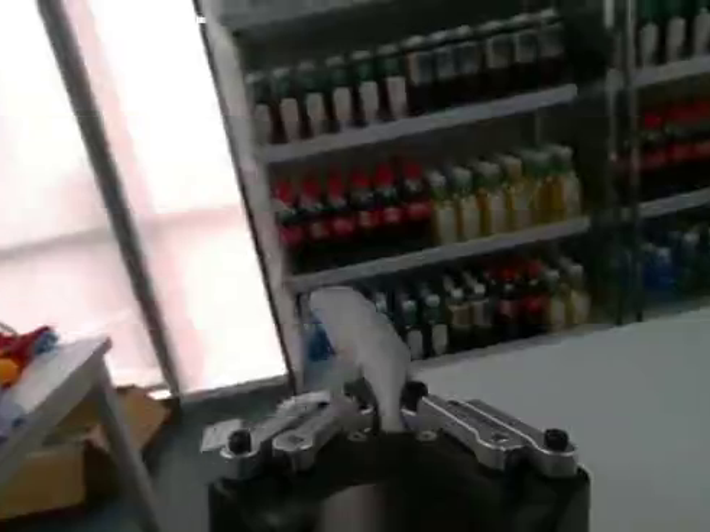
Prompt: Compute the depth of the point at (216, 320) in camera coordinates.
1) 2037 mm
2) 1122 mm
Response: 1

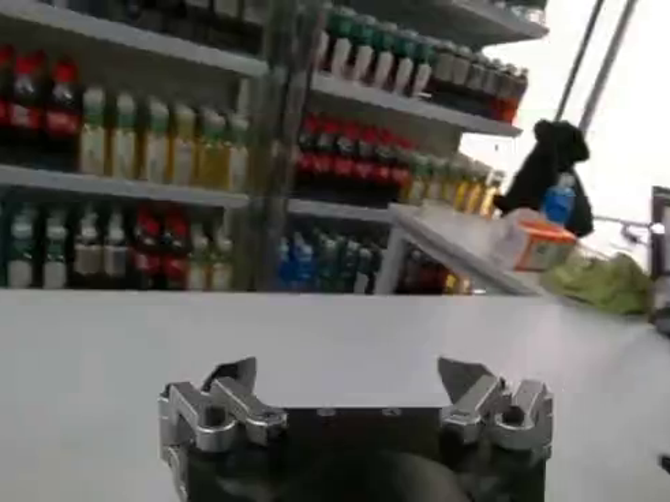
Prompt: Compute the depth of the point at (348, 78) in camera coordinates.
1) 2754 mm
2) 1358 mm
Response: 2

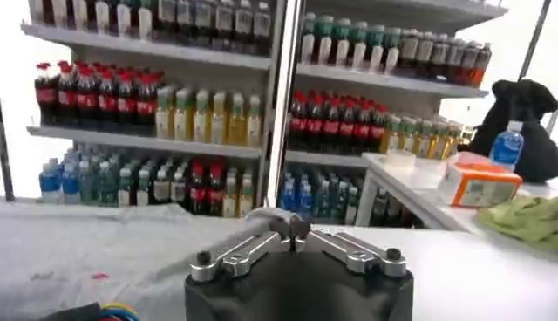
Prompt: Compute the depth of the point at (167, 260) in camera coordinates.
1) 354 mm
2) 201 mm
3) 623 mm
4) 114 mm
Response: 1

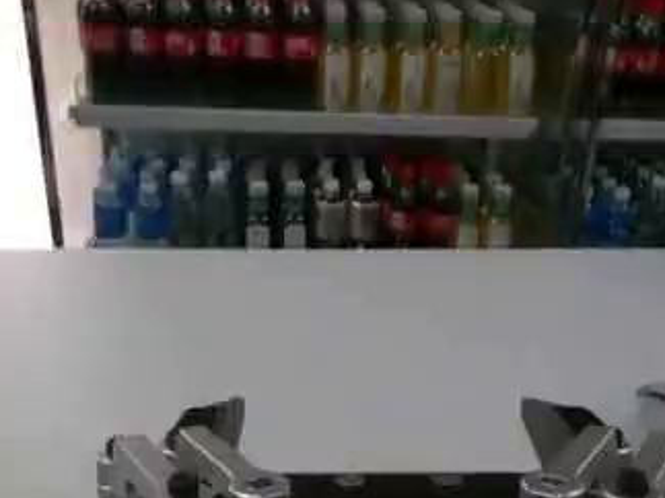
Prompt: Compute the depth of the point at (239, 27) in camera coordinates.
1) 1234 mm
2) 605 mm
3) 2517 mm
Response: 1

